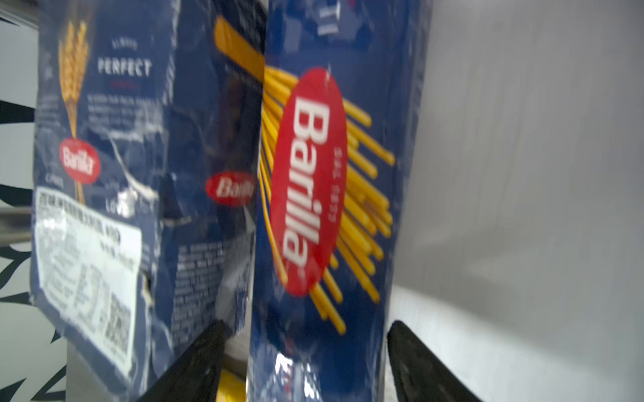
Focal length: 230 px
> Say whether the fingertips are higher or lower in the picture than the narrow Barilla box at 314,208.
The fingertips are lower in the picture.
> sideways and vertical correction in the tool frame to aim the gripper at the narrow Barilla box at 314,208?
Go 3 millimeters right and 45 millimeters up.
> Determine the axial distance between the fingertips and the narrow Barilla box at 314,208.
The narrow Barilla box at 314,208: 17 millimeters.
